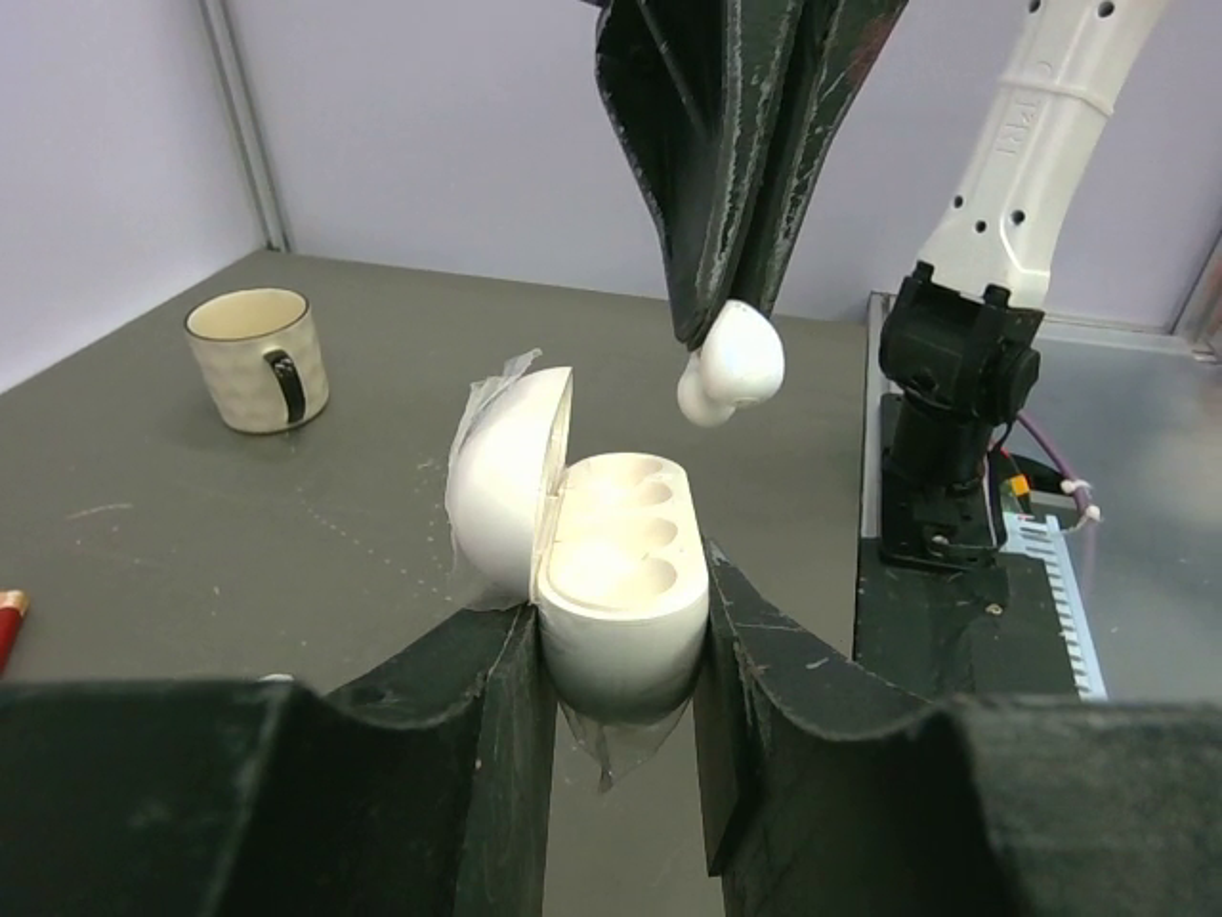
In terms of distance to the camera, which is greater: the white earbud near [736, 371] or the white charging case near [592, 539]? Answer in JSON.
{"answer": "white earbud"}
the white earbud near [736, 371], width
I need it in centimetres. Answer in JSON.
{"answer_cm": 1.5}
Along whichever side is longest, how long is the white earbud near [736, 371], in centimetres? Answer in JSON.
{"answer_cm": 2.4}
